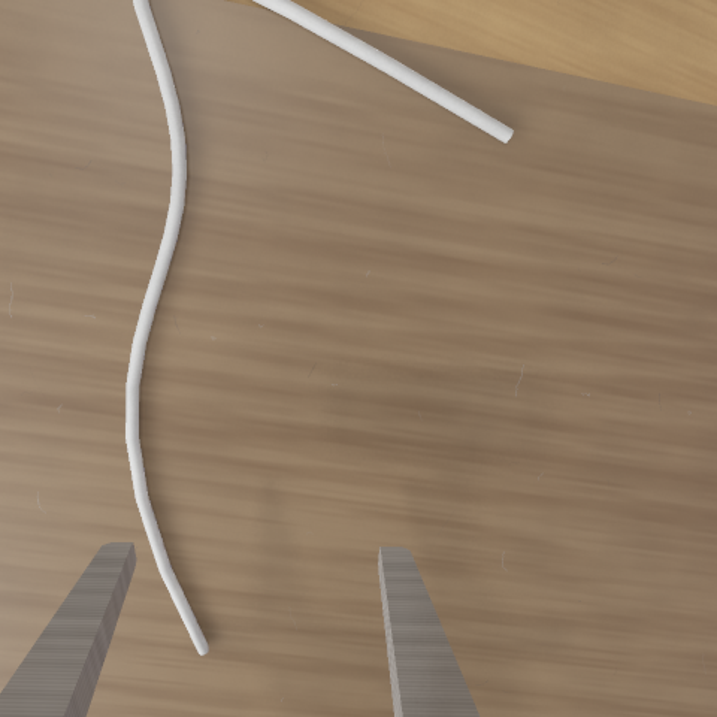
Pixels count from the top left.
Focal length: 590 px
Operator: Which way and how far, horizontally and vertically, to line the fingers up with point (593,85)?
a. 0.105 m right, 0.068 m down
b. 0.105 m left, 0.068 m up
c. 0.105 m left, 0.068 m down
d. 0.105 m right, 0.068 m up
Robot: d.
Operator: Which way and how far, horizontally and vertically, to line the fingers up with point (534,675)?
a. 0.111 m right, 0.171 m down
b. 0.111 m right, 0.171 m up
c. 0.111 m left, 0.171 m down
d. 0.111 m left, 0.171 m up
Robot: a.
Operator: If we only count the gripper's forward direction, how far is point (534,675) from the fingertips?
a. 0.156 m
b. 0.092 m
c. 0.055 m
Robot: b.
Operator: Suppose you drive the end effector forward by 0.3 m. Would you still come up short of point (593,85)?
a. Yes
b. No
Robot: b.
